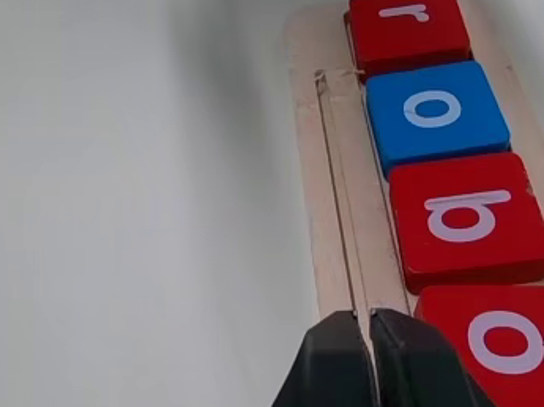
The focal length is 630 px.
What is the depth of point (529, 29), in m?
0.189
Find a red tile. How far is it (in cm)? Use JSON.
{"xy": [519, 339], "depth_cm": 11.4}
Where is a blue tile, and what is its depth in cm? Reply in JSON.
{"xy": [431, 114], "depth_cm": 15.1}
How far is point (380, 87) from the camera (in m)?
0.159
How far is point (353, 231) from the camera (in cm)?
14.5
